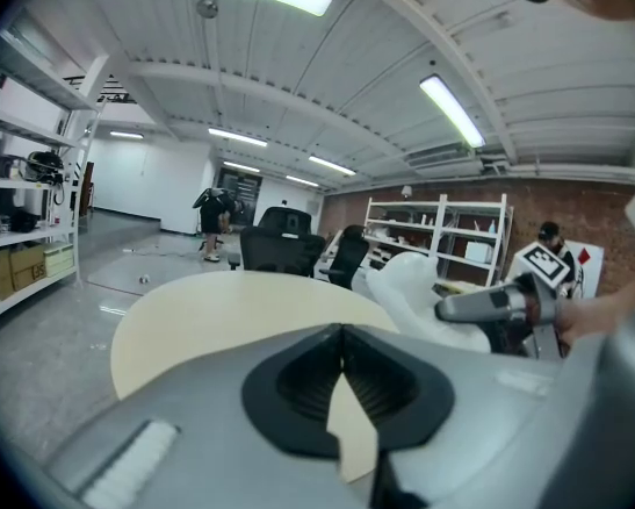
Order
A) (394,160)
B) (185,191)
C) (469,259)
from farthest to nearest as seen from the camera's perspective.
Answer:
(185,191)
(394,160)
(469,259)

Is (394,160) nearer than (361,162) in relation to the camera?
Yes

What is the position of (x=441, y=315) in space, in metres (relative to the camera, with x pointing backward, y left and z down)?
(-0.138, -0.115, 0.060)

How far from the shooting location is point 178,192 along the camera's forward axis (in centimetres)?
335.8

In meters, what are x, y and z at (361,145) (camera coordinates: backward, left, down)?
(-2.695, -0.753, -1.922)

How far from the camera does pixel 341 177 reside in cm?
410.1

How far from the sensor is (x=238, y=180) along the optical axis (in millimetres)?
4124

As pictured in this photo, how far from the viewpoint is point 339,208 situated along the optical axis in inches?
175.70

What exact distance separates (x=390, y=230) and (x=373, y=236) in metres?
0.389

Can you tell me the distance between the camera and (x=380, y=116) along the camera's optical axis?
70.57 inches

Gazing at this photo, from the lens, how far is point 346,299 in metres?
0.757

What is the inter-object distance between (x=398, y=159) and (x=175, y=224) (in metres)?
4.944

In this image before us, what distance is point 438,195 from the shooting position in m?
2.588

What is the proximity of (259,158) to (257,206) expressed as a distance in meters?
1.241

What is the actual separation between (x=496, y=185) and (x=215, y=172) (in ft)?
18.902

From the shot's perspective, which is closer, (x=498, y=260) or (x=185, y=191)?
(x=498, y=260)

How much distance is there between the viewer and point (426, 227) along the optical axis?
7.466 ft

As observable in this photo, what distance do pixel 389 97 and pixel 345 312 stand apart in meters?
2.175

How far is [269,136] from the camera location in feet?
9.901

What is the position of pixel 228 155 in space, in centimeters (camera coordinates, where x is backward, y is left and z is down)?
(-383.8, 231.5, -245.0)

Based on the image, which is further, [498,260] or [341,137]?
[341,137]

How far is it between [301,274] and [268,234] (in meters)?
0.324

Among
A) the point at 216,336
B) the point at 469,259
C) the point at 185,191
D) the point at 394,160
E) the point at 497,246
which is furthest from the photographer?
the point at 185,191
